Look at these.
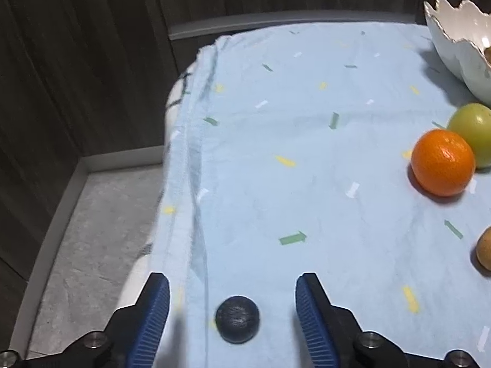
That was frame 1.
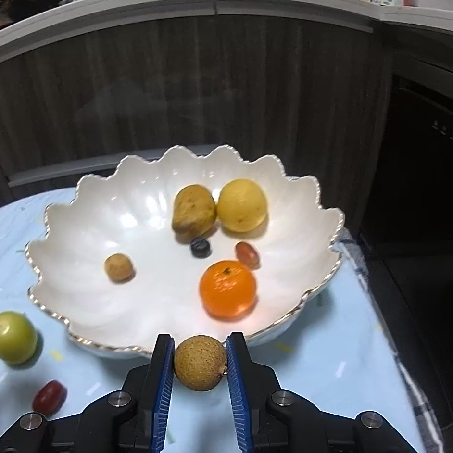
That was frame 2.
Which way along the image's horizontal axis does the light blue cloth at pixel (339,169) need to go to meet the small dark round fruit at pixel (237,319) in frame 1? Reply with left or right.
left
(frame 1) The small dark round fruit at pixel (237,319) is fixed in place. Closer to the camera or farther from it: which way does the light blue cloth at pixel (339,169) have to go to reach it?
closer
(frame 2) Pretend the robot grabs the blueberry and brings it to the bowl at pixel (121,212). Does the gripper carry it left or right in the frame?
left
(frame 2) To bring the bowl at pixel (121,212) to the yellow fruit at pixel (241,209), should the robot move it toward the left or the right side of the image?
right
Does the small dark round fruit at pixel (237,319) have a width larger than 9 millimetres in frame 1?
Yep.
